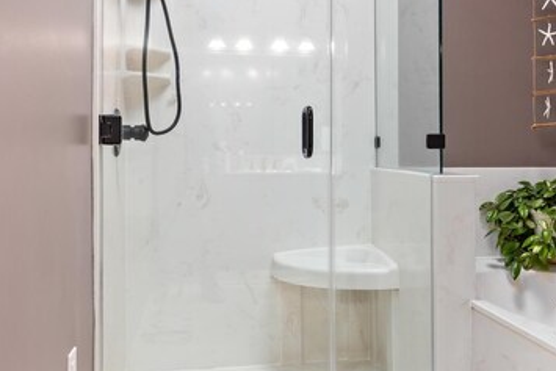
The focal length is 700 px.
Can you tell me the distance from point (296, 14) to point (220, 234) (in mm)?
872

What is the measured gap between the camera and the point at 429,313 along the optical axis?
8.19 feet

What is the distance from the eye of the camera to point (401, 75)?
269cm

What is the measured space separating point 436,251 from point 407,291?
0.66ft

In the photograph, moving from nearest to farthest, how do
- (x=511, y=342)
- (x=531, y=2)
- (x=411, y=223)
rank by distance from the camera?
(x=511, y=342) → (x=411, y=223) → (x=531, y=2)

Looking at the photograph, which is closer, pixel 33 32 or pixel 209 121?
pixel 33 32

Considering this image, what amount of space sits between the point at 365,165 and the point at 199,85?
69 centimetres

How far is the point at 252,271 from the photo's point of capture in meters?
2.68

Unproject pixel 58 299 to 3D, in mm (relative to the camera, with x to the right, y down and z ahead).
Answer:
(-527, 277, 1777)

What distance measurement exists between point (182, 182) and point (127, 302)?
0.46 m

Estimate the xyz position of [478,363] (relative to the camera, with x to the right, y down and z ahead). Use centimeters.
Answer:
(70, 63, 240)

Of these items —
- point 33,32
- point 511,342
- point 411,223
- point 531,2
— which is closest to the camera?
point 33,32

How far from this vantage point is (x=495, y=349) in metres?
2.26

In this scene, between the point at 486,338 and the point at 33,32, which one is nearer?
the point at 33,32

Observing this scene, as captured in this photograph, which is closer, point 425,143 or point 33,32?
point 33,32

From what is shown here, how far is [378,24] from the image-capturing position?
105 inches

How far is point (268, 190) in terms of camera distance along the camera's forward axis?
104 inches

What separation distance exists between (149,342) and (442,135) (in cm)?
131

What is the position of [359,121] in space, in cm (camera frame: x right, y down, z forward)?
(31, -25, 264)

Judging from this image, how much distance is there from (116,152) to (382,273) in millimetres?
1051

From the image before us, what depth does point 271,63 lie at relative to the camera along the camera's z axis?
103 inches

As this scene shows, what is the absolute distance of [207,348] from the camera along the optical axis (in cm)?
262

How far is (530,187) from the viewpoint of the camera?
2916 mm
